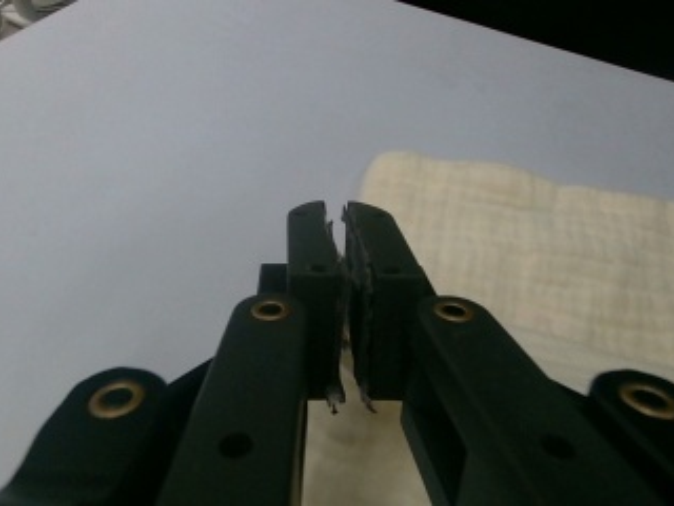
If you stretched a string from the point at (613, 313) straight to the point at (517, 72), how long would it be? Measure in millimeters. 157
farther from camera: the point at (22, 125) or the point at (375, 418)? point at (22, 125)
In terms of distance from the camera, by what margin does the point at (517, 72) exceed the point at (510, 182)? Measure in millimeters. 53
Distance from camera to the point at (348, 68): does it exceed 400 mm? Answer yes or no. No
Camera distance of the point at (630, 388)? Measure in millimeters. 65
Estimate the distance that separates the point at (348, 68) and the point at (22, 125). Measure in millimeters. 184
